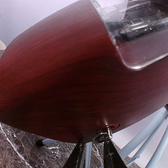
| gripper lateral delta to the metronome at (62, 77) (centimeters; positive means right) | -1.0 |
